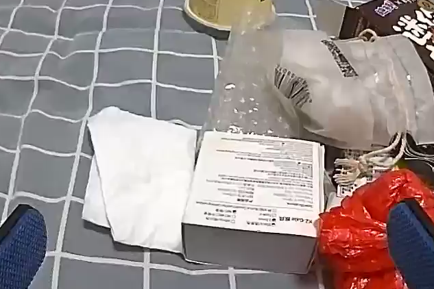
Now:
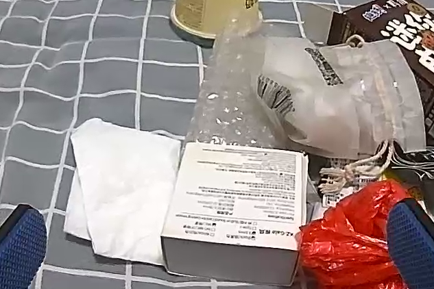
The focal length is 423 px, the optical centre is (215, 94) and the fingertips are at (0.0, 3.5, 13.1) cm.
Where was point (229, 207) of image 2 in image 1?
[249, 195]
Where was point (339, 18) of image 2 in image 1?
[351, 12]
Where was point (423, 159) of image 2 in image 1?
out of view
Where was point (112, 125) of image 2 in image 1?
[129, 114]
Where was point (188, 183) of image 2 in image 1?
[207, 171]
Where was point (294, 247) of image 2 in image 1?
[313, 234]
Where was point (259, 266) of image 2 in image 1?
[277, 253]
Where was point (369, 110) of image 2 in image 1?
[383, 102]
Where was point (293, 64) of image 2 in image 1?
[310, 56]
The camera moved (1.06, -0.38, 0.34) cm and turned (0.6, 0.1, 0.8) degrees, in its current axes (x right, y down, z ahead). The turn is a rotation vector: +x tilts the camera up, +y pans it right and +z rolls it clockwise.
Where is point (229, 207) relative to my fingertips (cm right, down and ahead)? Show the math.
Same point in image 1: (249, 195)
Lens distortion: small
With the camera's turn undone = (249, 195) rotated by (-0.6, -0.1, -0.8) degrees = (250, 199)
Parallax in x = 250 - 229 = 21 px
Pixels from centre = 250 - 215 = 35 px
Depth = (focal length · move right - pixels from centre · move ahead) / parallax = (423 · 1.06 - 35 · 0.34) / 21 = (448.38 - 11.9) / 21 = 436.48 / 21 = 20.8 cm
Right of the camera = (x - centre x) · depth / focal length = (229 - 215) · 20.8 / 423 = 0.7 cm
Down from the camera = (y - centre y) · depth / focal length = (207 - 94) · 20.8 / 423 = 5.6 cm
From the fingertips = (right, down, depth) - fingertips = (0.7, 5.6, 20.8) - (0.0, 3.5, 13.1) = (0.7, 2.1, 7.7) cm
Between the fingers? no
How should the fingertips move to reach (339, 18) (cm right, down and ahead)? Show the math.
Same point in image 1: (351, 12)
Lens distortion: too large to triangulate
Estimated depth ≈ 34.4 cm
Right of the camera ≈ 10.5 cm
Down from the camera ≈ -6.5 cm
From the fingertips = (right, down, depth) - fingertips = (10.5, -6.5, 34.4) - (0.0, 3.5, 13.1) = (10.5, -10.0, 21.3) cm
Between the fingers? no
